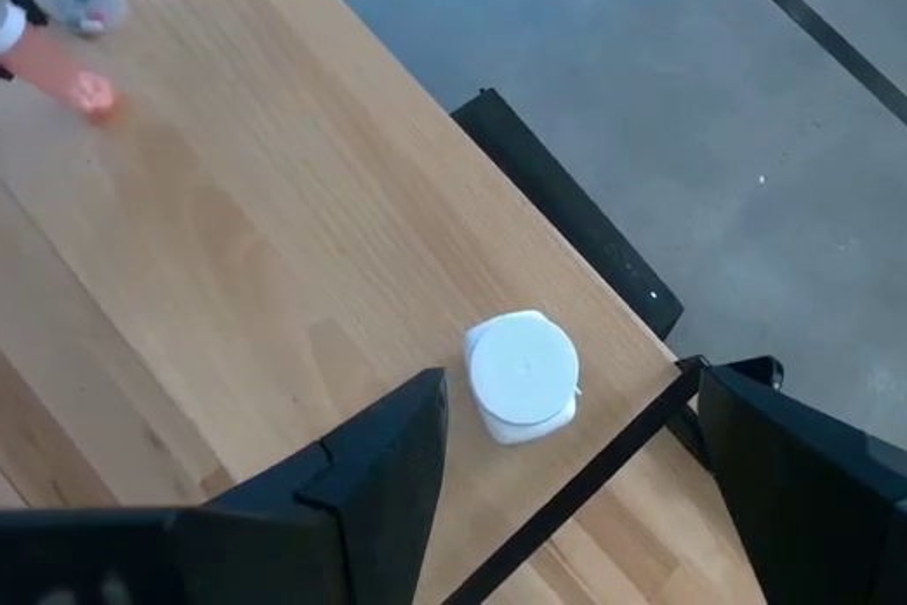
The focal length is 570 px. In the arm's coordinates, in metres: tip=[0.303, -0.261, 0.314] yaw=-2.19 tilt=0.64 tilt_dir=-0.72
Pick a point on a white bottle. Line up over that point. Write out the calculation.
White bottle: pixel (520, 350)
Going straight down, the gripper lands at: (539, 419)
Error right in the picture: about -0.007 m
Error up in the picture: about 0.025 m
Picture right, in the arm's axes = (cos(yaw), sin(yaw)) = (cos(-2.19), sin(-2.19)) = (-0.580, -0.814)
Picture up, in the arm's axes = (-sin(yaw), cos(yaw)) = (0.814, -0.580)
Move = error right * picture right + error up * picture up = -0.007 * (-0.580, -0.814) + 0.025 * (0.814, -0.580) = (0.024, -0.009) m
Target = tip + move = (0.303, -0.261) + (0.024, -0.009) = (0.327, -0.270) m
Distance to move = sqrt(0.024^2 + (-0.009)^2) = 0.026 m
Lined up already (within 0.02 m)? 0.026 >= 0.02, so no
